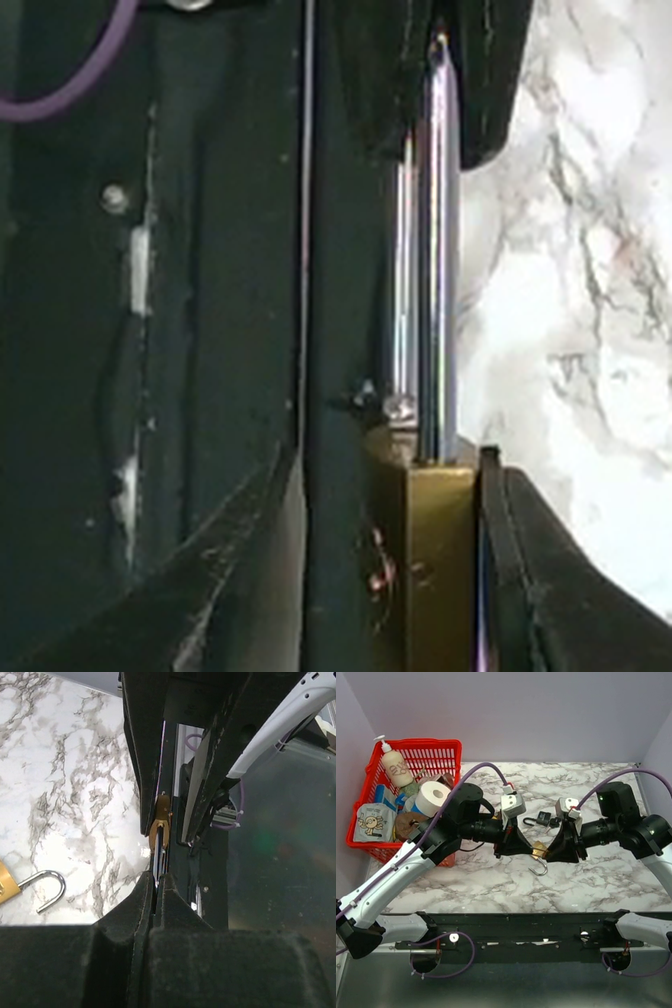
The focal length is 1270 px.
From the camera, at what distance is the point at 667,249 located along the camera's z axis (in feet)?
1.538

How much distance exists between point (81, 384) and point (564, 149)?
8.29 inches

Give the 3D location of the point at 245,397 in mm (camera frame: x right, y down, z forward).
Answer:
(-34, 24, 492)

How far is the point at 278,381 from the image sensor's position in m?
0.491

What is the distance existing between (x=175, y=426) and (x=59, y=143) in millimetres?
135

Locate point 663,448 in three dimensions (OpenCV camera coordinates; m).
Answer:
(0.119, 0.041, 0.449)

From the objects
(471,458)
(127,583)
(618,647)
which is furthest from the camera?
(127,583)

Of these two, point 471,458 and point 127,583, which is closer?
point 471,458

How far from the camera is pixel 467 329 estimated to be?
1.570ft

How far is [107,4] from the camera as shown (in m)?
0.551

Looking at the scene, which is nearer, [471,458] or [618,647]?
[618,647]

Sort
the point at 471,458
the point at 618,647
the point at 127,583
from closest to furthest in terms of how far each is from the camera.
the point at 618,647, the point at 471,458, the point at 127,583

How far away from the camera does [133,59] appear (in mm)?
542

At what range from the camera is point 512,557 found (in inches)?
4.40

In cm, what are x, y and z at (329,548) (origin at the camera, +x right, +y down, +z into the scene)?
(-0.2, 7.9, 47.1)

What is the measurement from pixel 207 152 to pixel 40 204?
0.073m

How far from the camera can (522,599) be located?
0.101 metres

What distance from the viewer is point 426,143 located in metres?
0.133

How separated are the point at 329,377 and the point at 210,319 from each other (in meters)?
0.054

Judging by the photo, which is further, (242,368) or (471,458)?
(242,368)

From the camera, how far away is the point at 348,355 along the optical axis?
0.489 metres

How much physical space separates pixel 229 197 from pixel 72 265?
70mm

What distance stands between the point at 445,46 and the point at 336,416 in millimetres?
360
